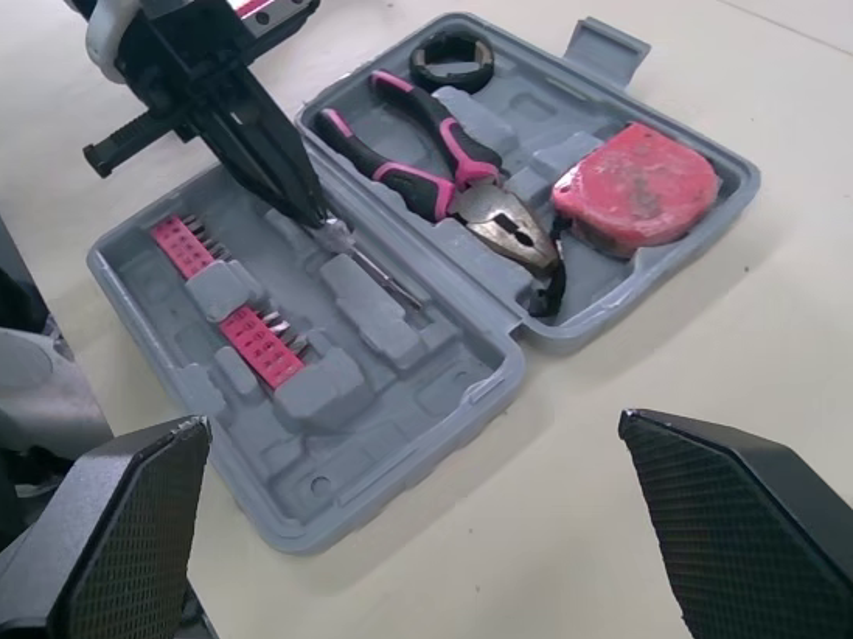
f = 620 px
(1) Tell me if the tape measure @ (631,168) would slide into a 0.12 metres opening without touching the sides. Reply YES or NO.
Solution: YES
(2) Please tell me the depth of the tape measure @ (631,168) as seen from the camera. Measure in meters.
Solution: 0.263
